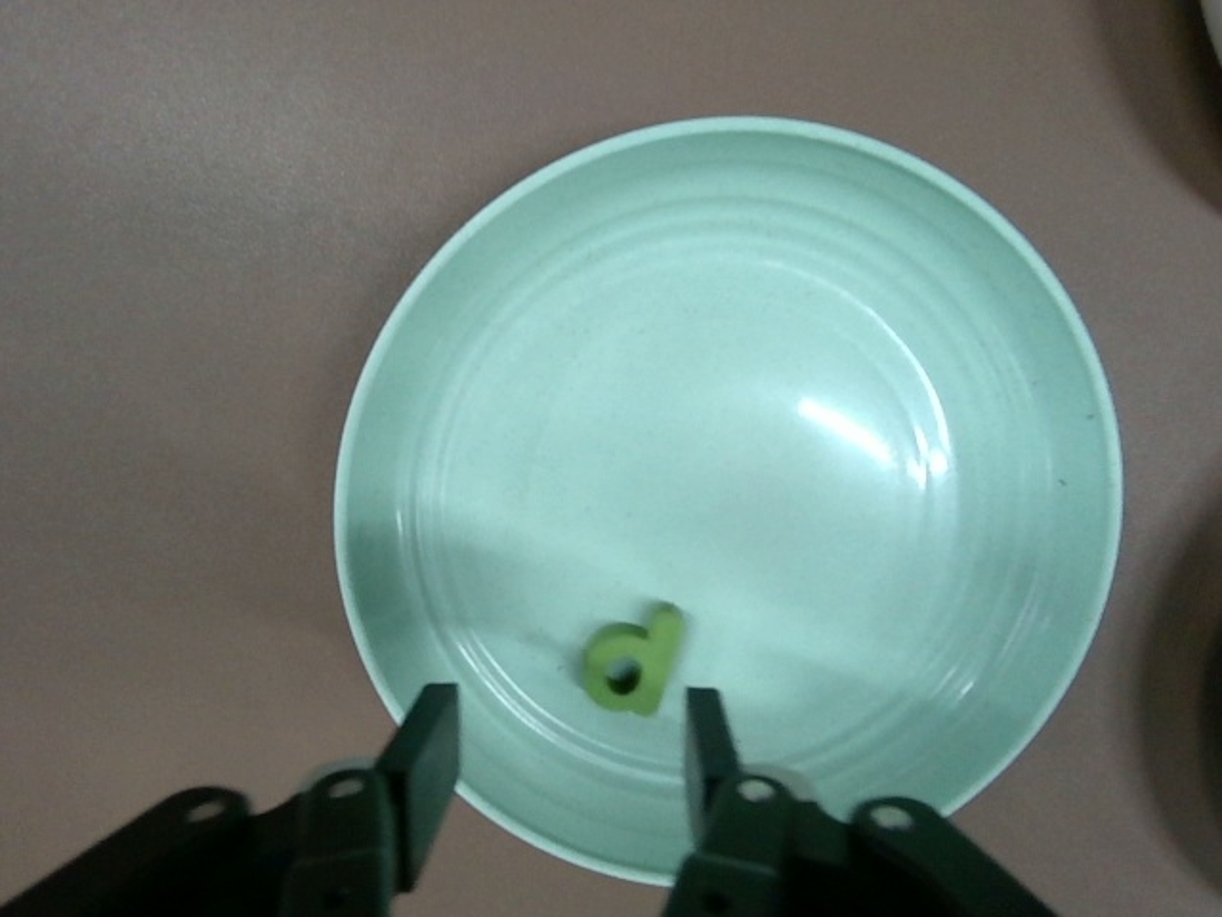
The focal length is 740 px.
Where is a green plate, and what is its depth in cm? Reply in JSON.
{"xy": [766, 384], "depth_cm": 20.2}
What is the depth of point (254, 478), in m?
0.20
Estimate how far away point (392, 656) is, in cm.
19.0
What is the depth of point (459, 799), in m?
0.22
